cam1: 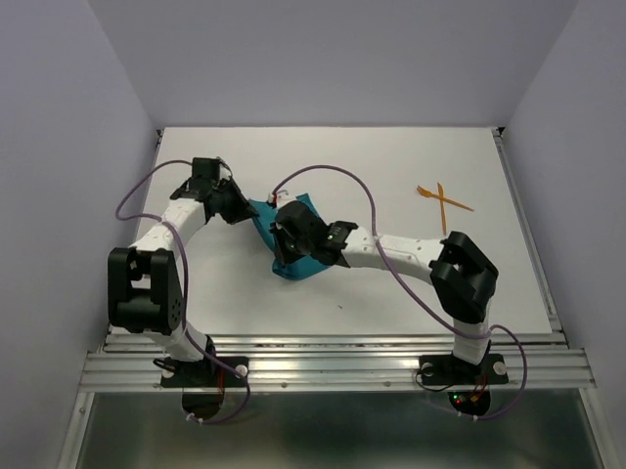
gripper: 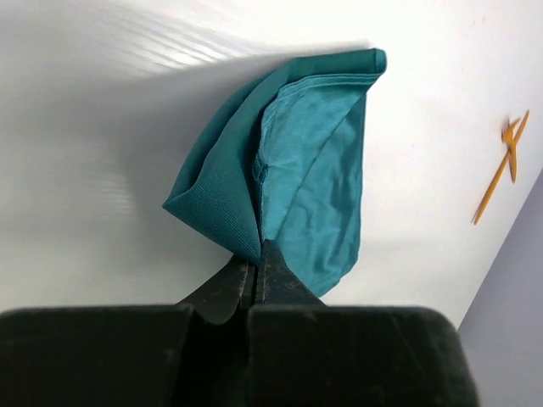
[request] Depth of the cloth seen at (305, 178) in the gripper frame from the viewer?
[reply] about 26.9 centimetres
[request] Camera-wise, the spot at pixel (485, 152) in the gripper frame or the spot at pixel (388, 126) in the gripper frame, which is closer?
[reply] the spot at pixel (388, 126) in the gripper frame
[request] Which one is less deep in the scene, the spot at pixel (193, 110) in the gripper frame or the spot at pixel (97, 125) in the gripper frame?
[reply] the spot at pixel (97, 125) in the gripper frame
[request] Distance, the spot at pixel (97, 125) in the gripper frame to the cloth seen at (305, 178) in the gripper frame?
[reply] about 15.4 centimetres
